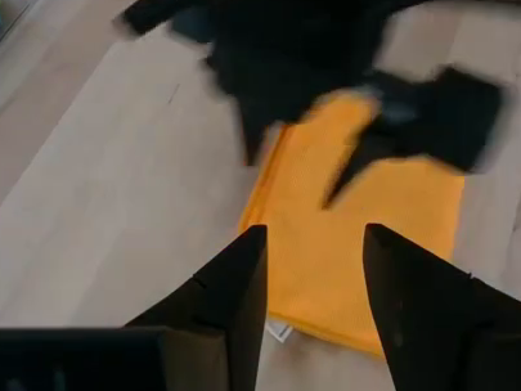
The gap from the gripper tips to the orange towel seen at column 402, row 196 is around 10in.
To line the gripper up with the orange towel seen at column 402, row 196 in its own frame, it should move 4in to the right and 3in down.
